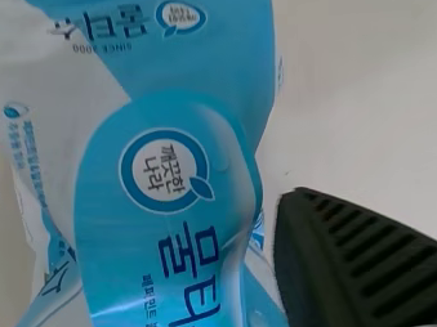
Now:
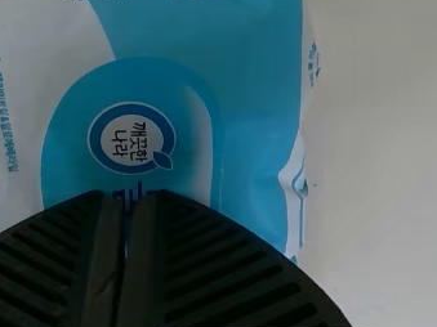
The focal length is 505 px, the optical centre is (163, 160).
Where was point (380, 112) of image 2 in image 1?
[339, 104]
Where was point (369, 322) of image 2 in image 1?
hidden
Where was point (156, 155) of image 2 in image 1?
moved
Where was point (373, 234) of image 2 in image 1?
hidden
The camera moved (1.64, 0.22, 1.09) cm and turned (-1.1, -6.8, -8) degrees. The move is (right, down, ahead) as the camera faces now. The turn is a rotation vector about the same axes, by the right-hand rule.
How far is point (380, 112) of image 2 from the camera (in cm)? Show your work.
Match in image 1: (339, 104)
Lens distortion: small
With the camera's turn undone = (339, 104) rotated by (1.1, 6.8, 8) degrees = (417, 122)
Parallax in x = 417 - 380 = 37 px
Pixels from centre = 417 - 163 = 254 px
Depth = (focal length * move right - pixels from centre * move ahead) / parallax = (505 * 1.64 - 254 * 1.09) / 37 = (828.2 - 276.86) / 37 = 551.34 / 37 = 14.9 cm
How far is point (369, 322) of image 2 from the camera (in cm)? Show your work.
Match in image 1: hidden, so can't triangulate
Estimated depth: about 17.3 cm
